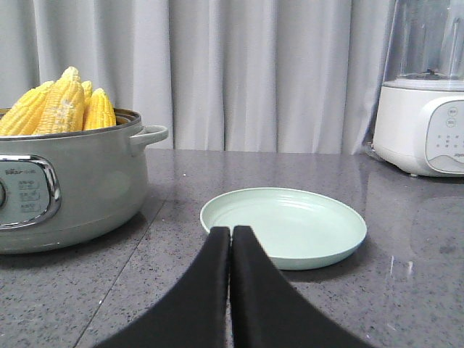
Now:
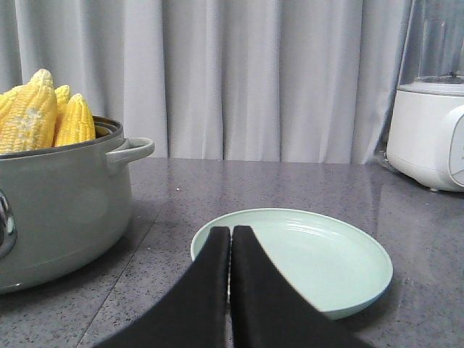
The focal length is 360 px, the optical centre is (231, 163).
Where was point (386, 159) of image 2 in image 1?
[373, 149]
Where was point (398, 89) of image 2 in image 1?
[382, 85]
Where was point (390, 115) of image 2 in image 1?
[376, 109]
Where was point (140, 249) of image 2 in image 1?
[155, 220]
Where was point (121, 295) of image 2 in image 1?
[143, 253]
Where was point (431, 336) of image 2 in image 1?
[395, 281]
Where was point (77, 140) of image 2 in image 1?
[102, 126]
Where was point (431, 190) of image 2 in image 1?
[411, 175]
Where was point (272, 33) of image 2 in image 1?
[269, 34]
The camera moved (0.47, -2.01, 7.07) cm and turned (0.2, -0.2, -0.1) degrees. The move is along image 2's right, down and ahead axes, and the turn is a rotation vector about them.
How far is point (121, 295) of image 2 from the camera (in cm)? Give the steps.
Match in image 1: (143, 253)
Lens distortion: small
With the camera's turn undone = (143, 253) rotated by (-0.2, 0.2, 0.1) degrees = (144, 254)
Parallax in y = 254 − 295 = -41 px
Pixels from centre = 254 − 163 = 91 px
Depth = (focal length × move down − pixels from centre × move ahead) / parallax = (360 × (-2.01) − 91 × 7.07) / (-41) = (-723.6 − 643.37) / (-41) = -1366.97 / (-41) = 33.3 cm
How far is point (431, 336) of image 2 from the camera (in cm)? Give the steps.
Match in image 1: (395, 281)
Lens distortion: small
With the camera's turn undone = (395, 281) rotated by (-0.2, 0.2, 0.1) degrees = (397, 283)
Parallax in y = 283 − 336 = -53 px
Pixels from centre = 283 − 163 = 120 px
Depth = (focal length × move down − pixels from centre × move ahead) / parallax = (360 × (-2.01) − 120 × 7.07) / (-53) = (-723.6 − 848.4) / (-53) = -1572 / (-53) = 29.7 cm
